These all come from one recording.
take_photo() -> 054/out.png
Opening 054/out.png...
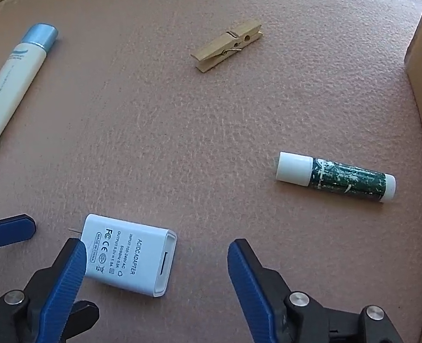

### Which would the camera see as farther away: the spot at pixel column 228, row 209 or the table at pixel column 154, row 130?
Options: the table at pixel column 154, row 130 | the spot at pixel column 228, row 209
the table at pixel column 154, row 130

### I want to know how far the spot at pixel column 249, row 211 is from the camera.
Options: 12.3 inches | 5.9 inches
5.9 inches

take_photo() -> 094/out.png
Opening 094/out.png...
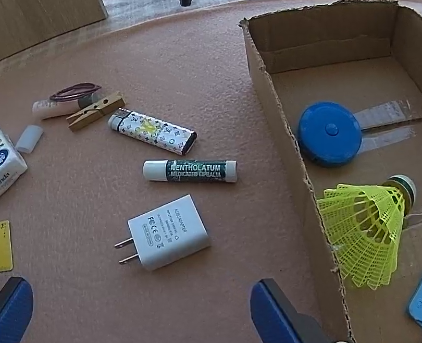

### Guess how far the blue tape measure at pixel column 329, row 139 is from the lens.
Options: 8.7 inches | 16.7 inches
8.7 inches

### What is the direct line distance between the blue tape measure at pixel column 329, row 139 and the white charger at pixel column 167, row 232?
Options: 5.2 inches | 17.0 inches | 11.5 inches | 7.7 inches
5.2 inches

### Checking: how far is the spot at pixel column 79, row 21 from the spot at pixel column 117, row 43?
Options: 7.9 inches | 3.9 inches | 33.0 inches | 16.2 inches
3.9 inches

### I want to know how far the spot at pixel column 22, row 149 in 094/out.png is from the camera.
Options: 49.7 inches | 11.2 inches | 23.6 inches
11.2 inches

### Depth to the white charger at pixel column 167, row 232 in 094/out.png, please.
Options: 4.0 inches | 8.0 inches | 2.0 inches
8.0 inches

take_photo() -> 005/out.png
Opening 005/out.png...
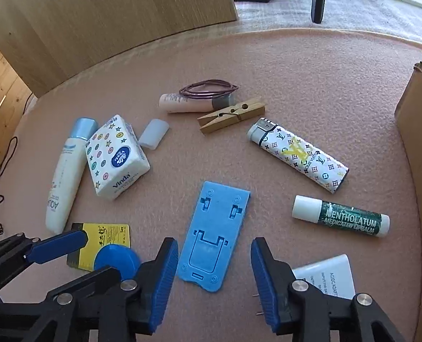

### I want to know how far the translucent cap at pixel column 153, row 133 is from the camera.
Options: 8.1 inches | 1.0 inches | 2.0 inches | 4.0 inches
8.1 inches

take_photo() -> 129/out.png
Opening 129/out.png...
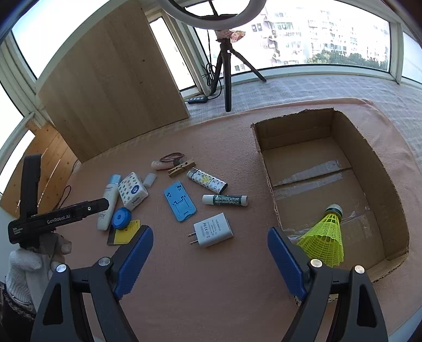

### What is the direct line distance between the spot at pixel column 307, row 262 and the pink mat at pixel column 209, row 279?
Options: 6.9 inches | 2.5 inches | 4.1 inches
6.9 inches

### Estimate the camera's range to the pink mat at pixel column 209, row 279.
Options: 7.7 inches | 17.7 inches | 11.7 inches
7.7 inches

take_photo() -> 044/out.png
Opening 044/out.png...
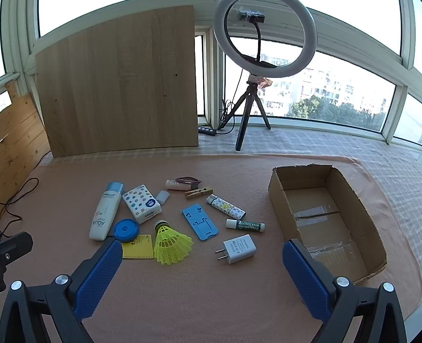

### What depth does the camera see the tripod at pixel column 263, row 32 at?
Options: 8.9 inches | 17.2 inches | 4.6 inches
17.2 inches

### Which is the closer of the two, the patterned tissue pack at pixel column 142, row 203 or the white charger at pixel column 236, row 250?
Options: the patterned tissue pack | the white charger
the white charger

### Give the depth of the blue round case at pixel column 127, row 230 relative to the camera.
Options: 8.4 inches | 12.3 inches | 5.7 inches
12.3 inches

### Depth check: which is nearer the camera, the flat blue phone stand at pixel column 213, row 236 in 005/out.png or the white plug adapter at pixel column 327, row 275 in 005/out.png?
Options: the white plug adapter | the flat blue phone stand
the white plug adapter

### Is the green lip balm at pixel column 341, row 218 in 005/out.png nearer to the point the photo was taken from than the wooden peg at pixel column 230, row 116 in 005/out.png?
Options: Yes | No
Yes

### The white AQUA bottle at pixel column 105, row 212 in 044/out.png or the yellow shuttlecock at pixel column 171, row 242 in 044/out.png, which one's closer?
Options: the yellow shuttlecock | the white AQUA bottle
the yellow shuttlecock

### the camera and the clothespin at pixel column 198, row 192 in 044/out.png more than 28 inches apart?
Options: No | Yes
No

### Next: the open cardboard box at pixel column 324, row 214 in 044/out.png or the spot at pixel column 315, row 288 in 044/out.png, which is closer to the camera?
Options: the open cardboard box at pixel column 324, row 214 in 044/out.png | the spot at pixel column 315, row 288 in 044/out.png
the spot at pixel column 315, row 288 in 044/out.png

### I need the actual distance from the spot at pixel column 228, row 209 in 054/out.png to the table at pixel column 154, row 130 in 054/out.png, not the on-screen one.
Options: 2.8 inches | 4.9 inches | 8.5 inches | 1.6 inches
2.8 inches

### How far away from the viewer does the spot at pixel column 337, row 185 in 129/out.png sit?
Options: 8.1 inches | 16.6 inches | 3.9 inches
8.1 inches

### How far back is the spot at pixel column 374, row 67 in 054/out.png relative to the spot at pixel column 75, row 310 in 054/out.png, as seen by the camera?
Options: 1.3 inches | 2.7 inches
2.7 inches

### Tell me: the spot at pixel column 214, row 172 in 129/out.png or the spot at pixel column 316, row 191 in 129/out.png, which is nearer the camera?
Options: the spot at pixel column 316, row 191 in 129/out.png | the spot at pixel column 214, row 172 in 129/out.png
the spot at pixel column 316, row 191 in 129/out.png

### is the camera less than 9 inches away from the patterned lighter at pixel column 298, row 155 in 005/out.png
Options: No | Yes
Yes

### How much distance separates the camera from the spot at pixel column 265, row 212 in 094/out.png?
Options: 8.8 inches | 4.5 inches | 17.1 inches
8.8 inches

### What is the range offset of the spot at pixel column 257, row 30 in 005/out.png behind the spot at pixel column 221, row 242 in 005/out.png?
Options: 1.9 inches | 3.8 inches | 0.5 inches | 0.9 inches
3.8 inches

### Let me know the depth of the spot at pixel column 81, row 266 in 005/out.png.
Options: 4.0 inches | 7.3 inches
7.3 inches

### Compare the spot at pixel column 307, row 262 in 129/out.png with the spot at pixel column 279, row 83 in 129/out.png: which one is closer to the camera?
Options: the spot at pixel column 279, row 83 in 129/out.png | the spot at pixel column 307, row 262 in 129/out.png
the spot at pixel column 307, row 262 in 129/out.png

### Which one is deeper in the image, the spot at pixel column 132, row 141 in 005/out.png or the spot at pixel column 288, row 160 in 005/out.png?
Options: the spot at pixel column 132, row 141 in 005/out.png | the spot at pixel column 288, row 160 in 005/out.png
the spot at pixel column 132, row 141 in 005/out.png

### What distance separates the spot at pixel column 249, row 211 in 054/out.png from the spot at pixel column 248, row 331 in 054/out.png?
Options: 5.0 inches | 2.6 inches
2.6 inches

